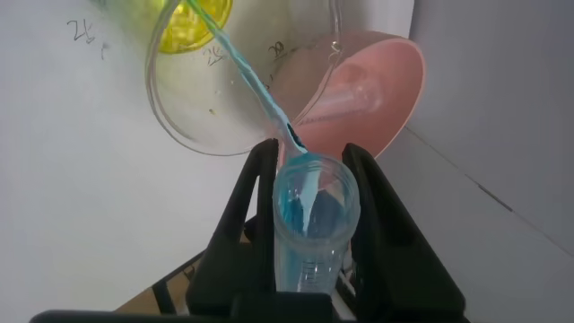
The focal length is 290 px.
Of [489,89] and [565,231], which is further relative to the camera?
[565,231]

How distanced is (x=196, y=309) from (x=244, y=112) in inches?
8.51

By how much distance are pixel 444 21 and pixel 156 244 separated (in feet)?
1.228

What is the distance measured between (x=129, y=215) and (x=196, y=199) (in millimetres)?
65

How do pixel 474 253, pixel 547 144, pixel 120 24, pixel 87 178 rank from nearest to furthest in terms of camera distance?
pixel 120 24
pixel 87 178
pixel 547 144
pixel 474 253

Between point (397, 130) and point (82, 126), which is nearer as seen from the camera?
point (82, 126)

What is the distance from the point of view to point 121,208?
26.0 centimetres

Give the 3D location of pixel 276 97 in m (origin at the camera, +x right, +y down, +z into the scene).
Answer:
(-0.006, -0.052, 0.226)

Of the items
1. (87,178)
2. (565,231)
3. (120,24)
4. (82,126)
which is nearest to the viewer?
(120,24)

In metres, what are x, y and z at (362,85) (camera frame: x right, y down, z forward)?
(0.076, -0.077, 0.285)

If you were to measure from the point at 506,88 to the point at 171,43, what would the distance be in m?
0.284

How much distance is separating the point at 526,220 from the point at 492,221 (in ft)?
0.163

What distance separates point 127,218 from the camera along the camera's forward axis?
0.892 ft

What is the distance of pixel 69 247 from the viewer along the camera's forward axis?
0.838 feet

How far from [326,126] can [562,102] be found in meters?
0.191

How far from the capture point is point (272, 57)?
240 mm

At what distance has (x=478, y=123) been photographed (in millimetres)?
312

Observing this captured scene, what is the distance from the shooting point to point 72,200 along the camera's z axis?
22.6cm

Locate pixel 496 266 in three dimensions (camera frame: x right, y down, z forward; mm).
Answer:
(310, 150, 423)

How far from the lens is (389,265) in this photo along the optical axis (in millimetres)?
72

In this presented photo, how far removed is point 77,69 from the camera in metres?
0.169

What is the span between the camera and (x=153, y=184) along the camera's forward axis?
0.261 m

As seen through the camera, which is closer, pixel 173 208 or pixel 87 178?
pixel 87 178
